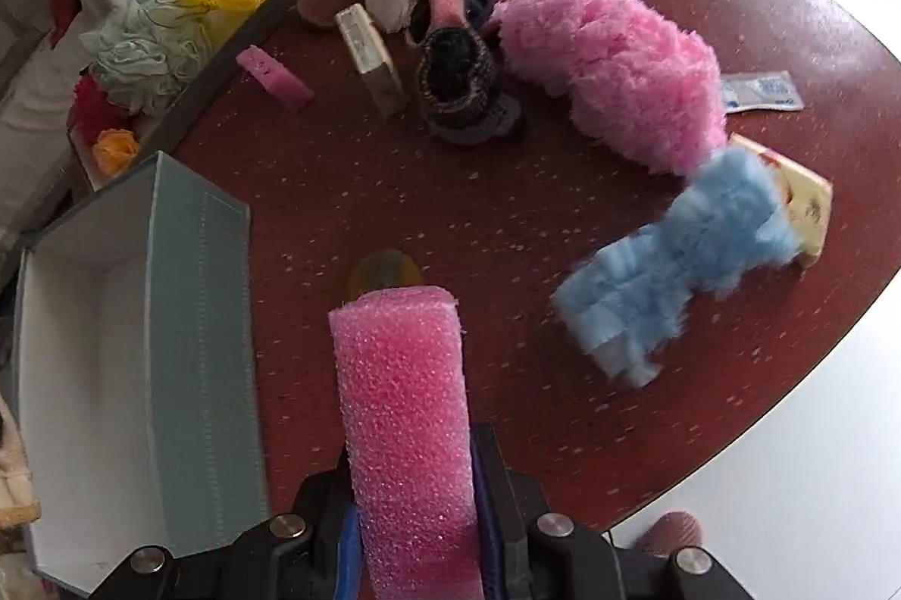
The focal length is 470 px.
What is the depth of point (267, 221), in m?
0.331
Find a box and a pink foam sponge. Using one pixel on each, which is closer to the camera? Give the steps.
Box: pixel (132, 311), depth: about 36.1 cm
Pink foam sponge: pixel (398, 345), depth: about 9.0 cm
Compare the depths: 9.0 < 36.1
Answer: pink foam sponge
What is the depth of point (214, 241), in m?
0.298
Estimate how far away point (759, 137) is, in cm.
21.7
